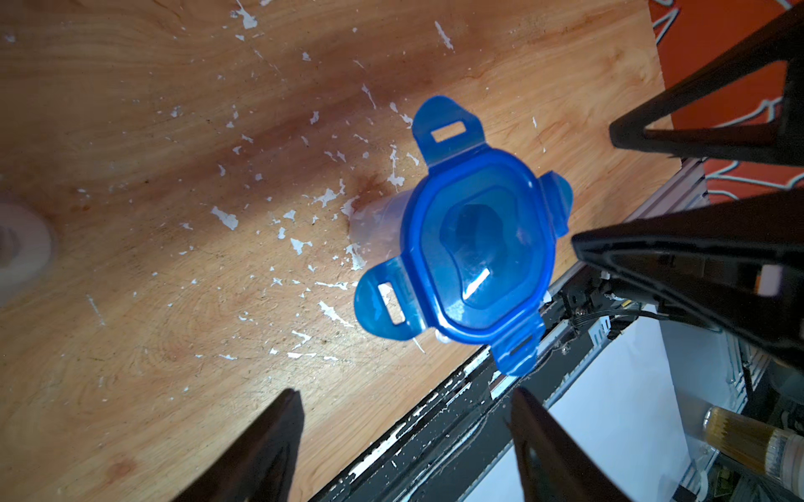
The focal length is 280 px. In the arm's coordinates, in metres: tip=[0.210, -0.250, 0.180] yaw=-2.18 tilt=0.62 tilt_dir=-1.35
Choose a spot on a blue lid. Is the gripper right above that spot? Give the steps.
Blue lid: pixel (484, 222)
Going straight down, the gripper lands at: (324, 300)
Offset right in the image ≈ 0.045 m
Offset up in the image ≈ 0.058 m
Image right, in the arm's axes = (cos(yaw), sin(yaw)) = (cos(-2.18), sin(-2.18)) = (-0.572, -0.820)
Image up, in the arm's axes = (-sin(yaw), cos(yaw)) = (0.820, -0.572)
Move = offset right × image right + offset up × image up = 0.045 × (-0.572, -0.820) + 0.058 × (0.820, -0.572) = (0.022, -0.070) m
New position = tip + move = (0.210, -0.250) + (0.022, -0.070) = (0.232, -0.320) m
Length of the move = √(0.022² + (-0.070)²) = 0.073 m
Lined up (within 0.02 m)? 0.073 ≥ 0.02, so no
